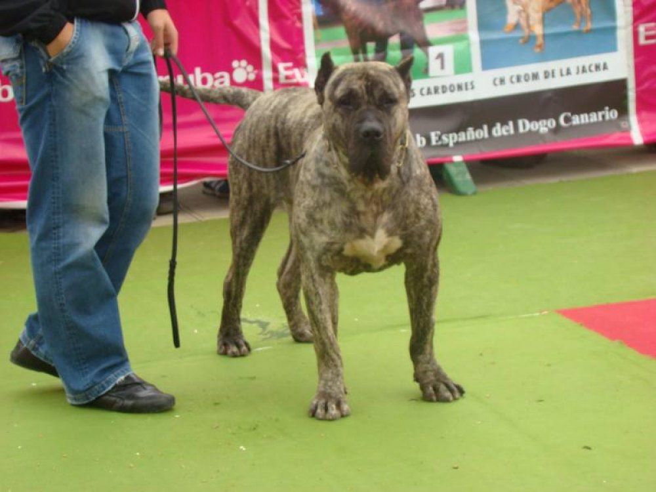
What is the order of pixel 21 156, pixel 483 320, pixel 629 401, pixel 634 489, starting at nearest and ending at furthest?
pixel 634 489
pixel 629 401
pixel 483 320
pixel 21 156

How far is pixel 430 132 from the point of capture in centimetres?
875

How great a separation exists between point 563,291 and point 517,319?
1.83 ft

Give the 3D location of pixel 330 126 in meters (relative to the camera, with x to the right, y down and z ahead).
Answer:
(0.01, -0.46, 4.53)

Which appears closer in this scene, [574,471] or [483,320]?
[574,471]

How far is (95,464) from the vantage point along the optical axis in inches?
166

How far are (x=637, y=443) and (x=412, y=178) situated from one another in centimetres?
130

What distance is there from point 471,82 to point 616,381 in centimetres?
429

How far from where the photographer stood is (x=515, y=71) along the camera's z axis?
8805 millimetres

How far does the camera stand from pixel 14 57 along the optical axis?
446cm

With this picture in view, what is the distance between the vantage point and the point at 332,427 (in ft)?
14.8

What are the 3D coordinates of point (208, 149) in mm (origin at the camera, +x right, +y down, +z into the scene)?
(-845, -682, 8445)

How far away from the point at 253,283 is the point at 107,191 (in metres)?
2.14

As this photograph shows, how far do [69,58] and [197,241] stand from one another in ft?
11.1

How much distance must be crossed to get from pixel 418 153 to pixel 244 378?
1270 mm

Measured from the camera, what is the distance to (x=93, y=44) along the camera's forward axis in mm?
4453

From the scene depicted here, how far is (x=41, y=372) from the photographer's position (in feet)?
16.9

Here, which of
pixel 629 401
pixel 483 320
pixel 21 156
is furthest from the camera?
pixel 21 156

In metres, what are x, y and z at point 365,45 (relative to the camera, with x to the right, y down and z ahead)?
(0.26, -1.42, 8.45)

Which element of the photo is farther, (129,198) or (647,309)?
(647,309)

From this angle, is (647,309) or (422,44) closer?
(647,309)

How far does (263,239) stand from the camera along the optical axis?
7.66m

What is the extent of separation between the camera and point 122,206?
4754mm
